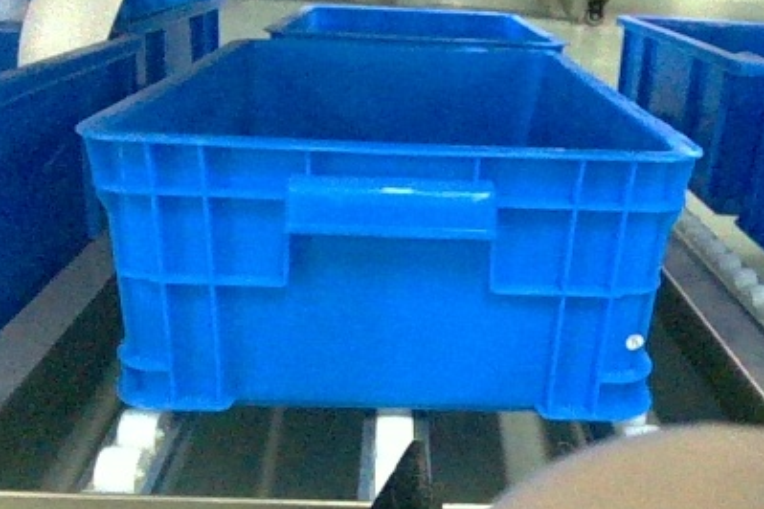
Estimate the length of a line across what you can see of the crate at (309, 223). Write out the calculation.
Real span ≈ 28.7 cm
Endpoints: (108, 219), (670, 231)
Apparent span = √((670 - 108)² + (231 - 219)²) = 562 px
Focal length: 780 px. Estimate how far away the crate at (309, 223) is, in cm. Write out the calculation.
Depth = focal length · real span / apparent span = 780 · 28.7 / 562 = 39.8 cm
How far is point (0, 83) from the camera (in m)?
0.454
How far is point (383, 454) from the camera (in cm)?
42.4
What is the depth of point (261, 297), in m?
0.409
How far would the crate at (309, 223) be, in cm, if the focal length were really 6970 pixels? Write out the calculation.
Depth = focal length · real span / apparent span = 6970 · 28.7 / 562 = 355.9 cm
